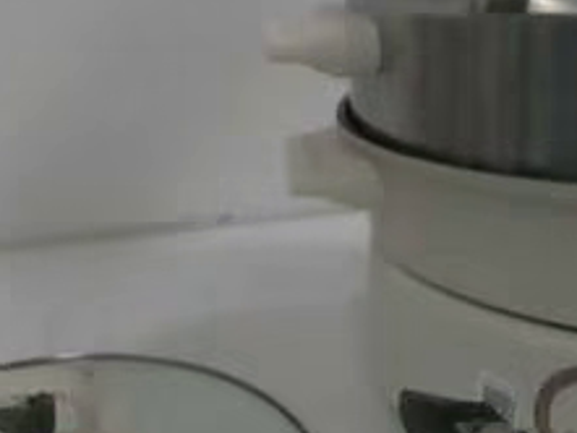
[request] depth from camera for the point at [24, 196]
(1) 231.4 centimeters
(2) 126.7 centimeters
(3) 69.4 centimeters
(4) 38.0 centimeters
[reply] (3)
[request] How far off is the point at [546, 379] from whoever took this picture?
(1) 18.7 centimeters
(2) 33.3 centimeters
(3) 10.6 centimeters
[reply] (2)
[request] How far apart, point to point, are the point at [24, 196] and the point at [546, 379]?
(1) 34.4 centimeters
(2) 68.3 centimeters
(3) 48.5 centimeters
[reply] (3)
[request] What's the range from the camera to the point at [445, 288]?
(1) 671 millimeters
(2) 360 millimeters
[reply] (2)
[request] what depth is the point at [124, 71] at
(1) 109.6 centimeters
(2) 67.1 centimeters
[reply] (2)
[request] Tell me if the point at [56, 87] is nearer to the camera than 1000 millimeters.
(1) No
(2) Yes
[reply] (2)
